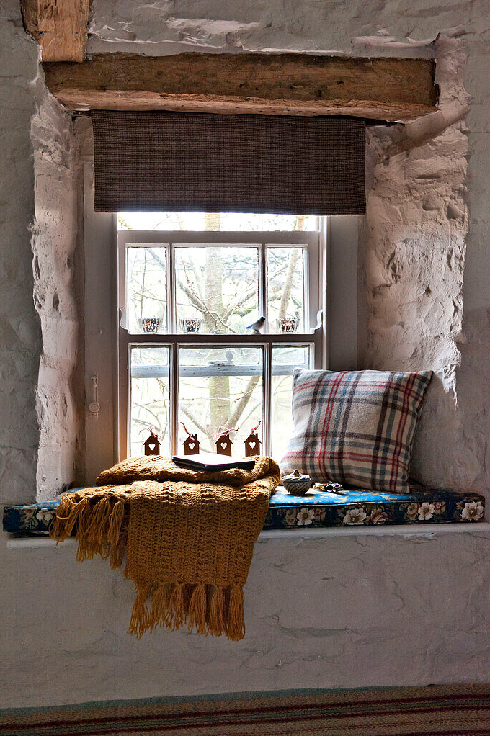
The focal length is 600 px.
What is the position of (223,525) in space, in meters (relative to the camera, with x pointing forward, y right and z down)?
(2.01, -0.07, 0.53)

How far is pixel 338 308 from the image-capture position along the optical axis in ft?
8.79

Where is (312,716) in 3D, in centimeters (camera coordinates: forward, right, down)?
(205, 23, 120)

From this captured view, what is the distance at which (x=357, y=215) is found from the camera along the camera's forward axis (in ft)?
8.66

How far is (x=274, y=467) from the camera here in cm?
238

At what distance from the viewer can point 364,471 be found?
232 cm

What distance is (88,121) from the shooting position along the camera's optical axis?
8.18 feet

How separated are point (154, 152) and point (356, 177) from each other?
831 millimetres

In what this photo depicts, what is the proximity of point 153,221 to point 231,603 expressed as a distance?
1.61 metres

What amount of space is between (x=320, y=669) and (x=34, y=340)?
5.11 ft

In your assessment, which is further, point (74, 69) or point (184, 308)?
point (184, 308)

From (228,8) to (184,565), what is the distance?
1.91 meters

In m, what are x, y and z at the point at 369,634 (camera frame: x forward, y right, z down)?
(2.16, 0.45, 0.96)

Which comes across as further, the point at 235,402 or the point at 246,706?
the point at 235,402

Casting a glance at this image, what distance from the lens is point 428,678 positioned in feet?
7.17

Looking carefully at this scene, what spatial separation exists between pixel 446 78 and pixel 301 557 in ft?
5.98

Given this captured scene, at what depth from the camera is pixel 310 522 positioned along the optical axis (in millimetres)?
2109

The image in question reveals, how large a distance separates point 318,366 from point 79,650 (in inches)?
58.3

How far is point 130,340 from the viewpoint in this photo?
262cm

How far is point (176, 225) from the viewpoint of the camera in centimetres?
265
